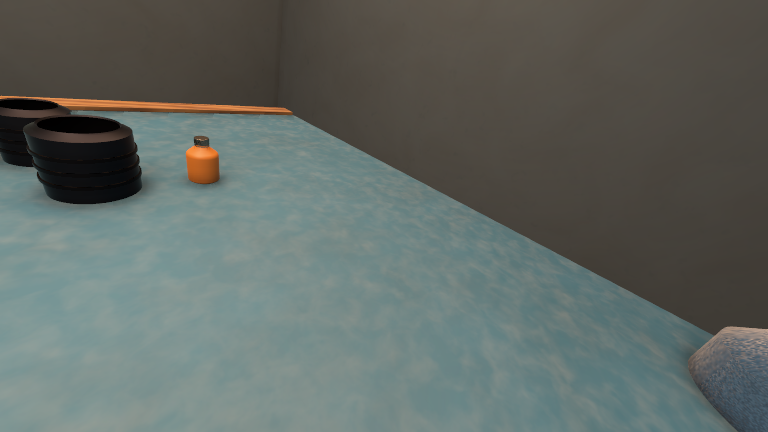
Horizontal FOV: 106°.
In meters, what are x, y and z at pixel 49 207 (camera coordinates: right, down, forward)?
(-0.745, -0.019, 0.653)

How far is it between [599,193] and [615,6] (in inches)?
33.04

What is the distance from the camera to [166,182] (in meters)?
0.848

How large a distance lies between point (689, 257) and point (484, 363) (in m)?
1.422

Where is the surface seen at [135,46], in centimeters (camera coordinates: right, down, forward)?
(-184.1, -125.6, 217.2)

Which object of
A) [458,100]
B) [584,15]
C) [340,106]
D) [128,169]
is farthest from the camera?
[340,106]

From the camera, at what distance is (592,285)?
891 millimetres

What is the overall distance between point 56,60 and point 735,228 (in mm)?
3842

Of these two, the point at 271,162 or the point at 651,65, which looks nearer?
the point at 271,162

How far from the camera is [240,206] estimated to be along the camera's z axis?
2.717 ft

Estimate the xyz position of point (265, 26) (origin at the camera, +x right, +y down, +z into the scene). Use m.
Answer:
(-1.108, -1.771, 2.740)

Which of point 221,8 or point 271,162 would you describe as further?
point 221,8

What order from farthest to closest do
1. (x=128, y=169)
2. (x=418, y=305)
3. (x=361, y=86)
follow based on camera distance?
(x=361, y=86) → (x=128, y=169) → (x=418, y=305)

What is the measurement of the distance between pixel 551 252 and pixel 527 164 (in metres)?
0.822

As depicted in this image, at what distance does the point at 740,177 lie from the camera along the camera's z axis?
117.6 cm

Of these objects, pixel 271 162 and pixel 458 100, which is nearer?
pixel 271 162

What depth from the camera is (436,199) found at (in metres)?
1.194

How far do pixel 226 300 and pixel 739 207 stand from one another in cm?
187.1

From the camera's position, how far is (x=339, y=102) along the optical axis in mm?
2561

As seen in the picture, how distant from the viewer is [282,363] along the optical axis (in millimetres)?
469

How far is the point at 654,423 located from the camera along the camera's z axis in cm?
52.9

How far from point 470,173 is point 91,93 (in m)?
2.760

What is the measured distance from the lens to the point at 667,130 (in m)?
1.280
